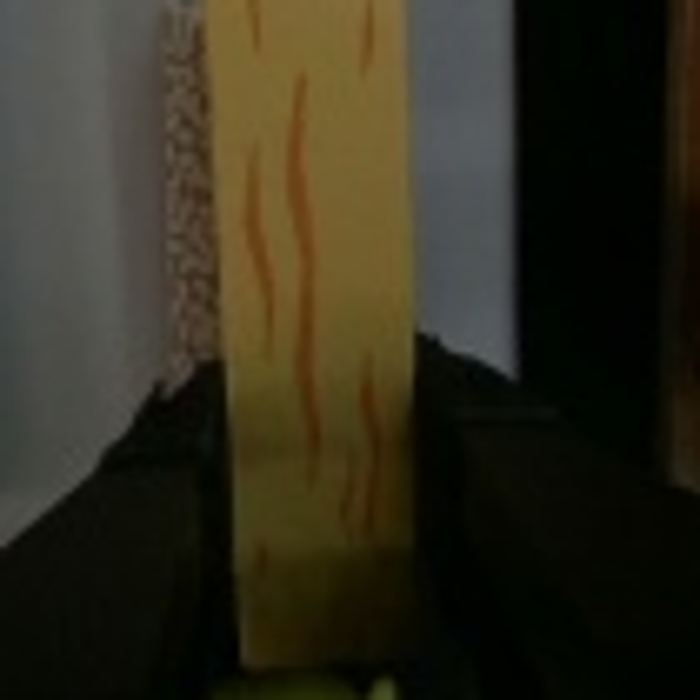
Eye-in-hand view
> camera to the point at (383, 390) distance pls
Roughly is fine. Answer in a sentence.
The point at (383, 390) sits about 5 inches away.
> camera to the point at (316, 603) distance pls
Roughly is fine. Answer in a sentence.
The point at (316, 603) sits about 5 inches away.
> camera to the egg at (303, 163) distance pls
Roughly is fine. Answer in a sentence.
The egg at (303, 163) sits about 5 inches away.
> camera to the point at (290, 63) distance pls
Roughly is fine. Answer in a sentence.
The point at (290, 63) sits about 5 inches away.
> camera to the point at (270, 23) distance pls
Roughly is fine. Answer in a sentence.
The point at (270, 23) sits about 5 inches away.
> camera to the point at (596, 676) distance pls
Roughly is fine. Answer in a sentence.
The point at (596, 676) sits about 3 inches away.
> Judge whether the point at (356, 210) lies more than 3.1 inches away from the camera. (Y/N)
Y
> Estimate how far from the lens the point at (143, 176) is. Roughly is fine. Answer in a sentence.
Its depth is about 7 inches.
